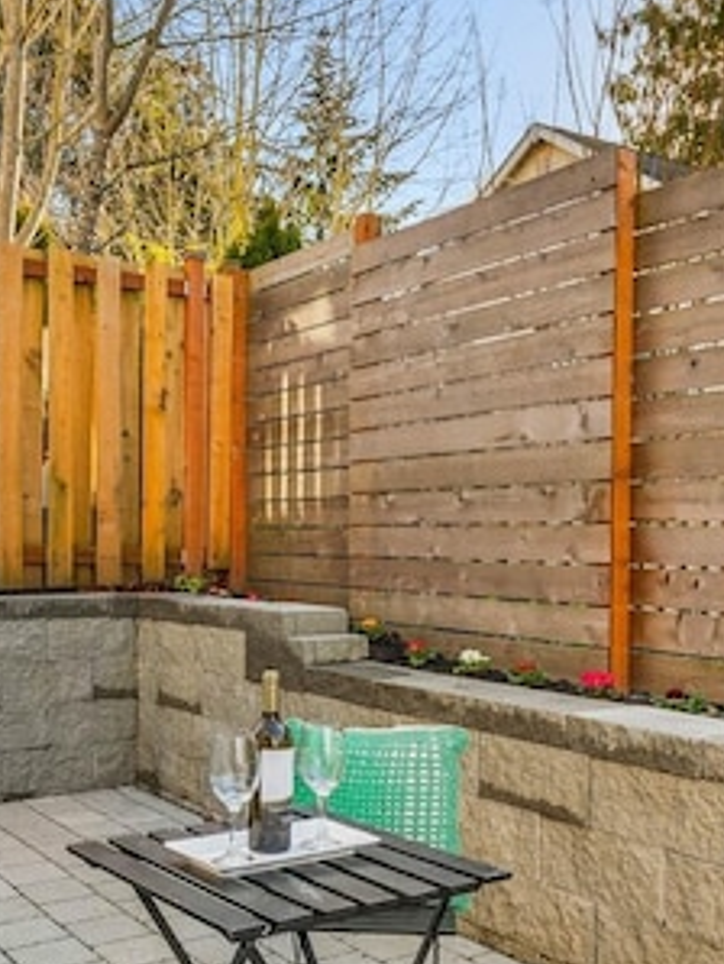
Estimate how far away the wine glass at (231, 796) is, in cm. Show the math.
Endpoints: (235, 731), (228, 858)
Physical size ≈ 24.7 cm
Size in the image = √((235 − 228)² + (858 − 731)²) = 127 px
Focal length ≈ 1150 px
Depth = focal length × physical size ÷ size in the image = 1150 × 24.7 ÷ 127 = 223.7 cm
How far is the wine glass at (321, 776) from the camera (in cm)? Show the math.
Endpoints: (307, 722), (324, 819)
Physical size ≈ 20.3 cm
Size in the image = √((324 − 307)² + (819 − 722)²) = 98 px
Depth = focal length × physical size ÷ size in the image = 1150 × 20.3 ÷ 98 = 238.2 cm
